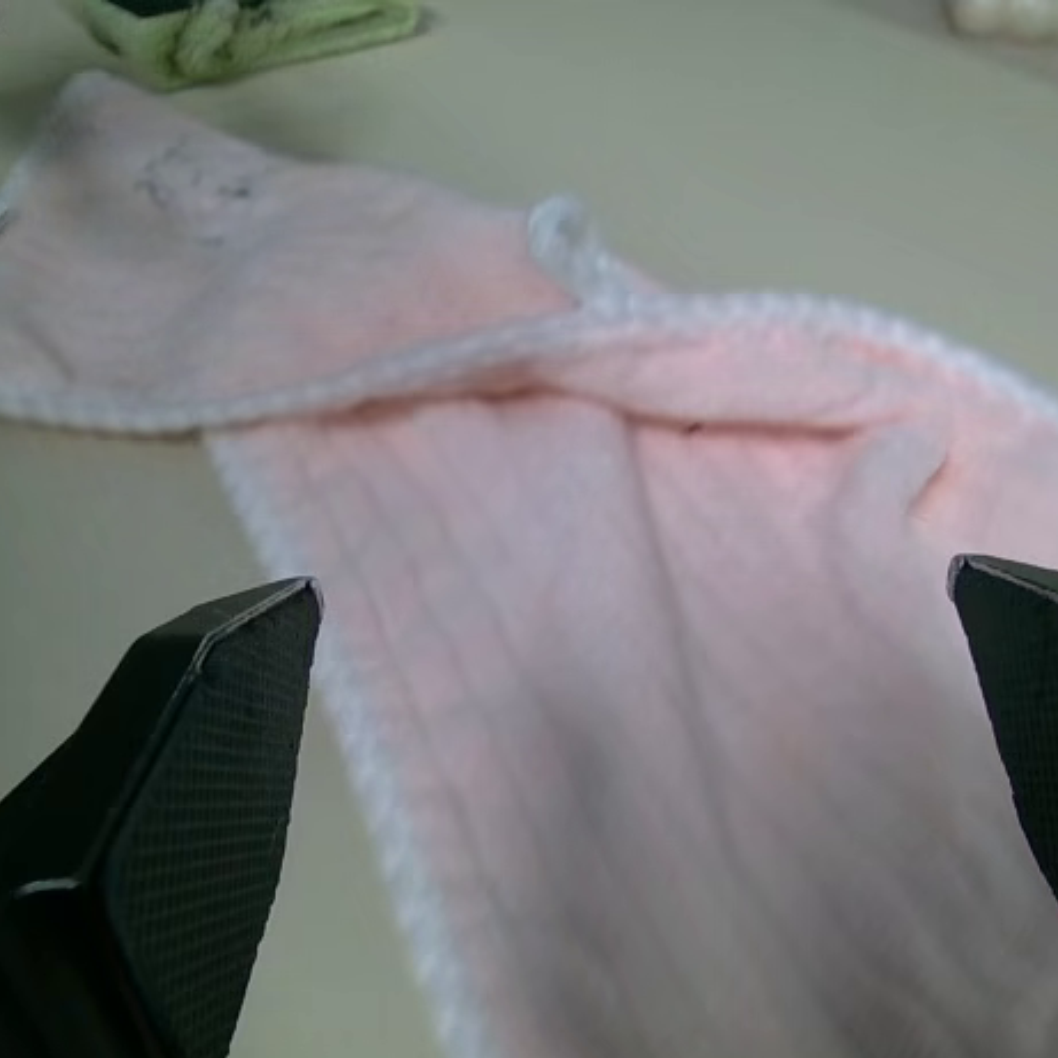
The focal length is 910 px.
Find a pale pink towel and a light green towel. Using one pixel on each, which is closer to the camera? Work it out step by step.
Pale pink towel: pixel (629, 533), depth ≈ 22.9 cm
Light green towel: pixel (205, 40), depth ≈ 41.0 cm
Depths: 22.9 < 41.0
Closer to the camera: pale pink towel
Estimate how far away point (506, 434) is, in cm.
25.4
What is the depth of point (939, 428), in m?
0.257
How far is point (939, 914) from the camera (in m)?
0.170
